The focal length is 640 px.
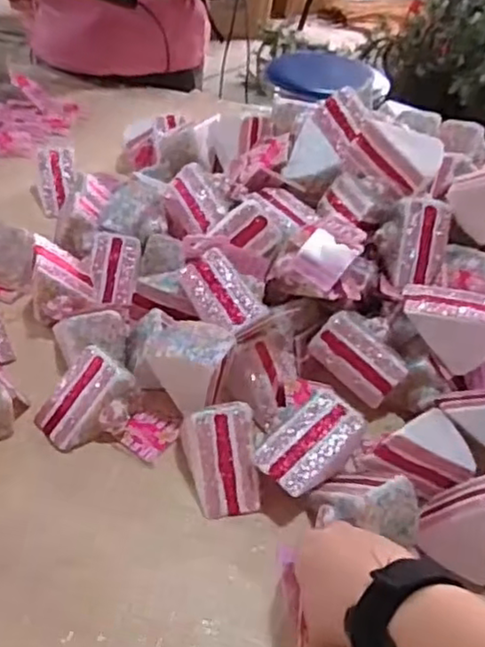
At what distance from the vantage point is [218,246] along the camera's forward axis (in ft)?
2.128

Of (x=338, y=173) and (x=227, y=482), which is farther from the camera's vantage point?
(x=338, y=173)

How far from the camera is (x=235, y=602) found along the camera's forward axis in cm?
46.3

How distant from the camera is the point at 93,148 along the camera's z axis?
1006 mm

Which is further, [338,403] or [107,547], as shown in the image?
[338,403]

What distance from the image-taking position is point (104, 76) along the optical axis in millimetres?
1215

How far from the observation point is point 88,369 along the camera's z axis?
0.551 meters

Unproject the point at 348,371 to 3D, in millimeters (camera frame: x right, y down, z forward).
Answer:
(98, 48, 630)

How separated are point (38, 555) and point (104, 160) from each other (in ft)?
2.217

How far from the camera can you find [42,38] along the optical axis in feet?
3.983

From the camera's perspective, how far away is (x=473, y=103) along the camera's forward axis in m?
2.619

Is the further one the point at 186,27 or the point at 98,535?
the point at 186,27

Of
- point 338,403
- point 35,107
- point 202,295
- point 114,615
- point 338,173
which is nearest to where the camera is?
point 114,615

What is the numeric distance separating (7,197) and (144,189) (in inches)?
12.46

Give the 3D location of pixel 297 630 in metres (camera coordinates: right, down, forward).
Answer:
(0.039, 0.221, 0.451)

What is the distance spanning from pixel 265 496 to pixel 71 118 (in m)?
0.778

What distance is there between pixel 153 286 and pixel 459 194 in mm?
321

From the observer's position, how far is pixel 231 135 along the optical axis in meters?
0.846

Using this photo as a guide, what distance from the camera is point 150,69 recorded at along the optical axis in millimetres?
1211

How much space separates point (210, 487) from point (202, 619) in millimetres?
104

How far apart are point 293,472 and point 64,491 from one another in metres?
0.189

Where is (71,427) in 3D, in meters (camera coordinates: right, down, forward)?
(-0.149, 0.090, 0.538)

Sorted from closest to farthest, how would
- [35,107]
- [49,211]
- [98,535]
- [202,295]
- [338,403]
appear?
[98,535], [338,403], [202,295], [49,211], [35,107]
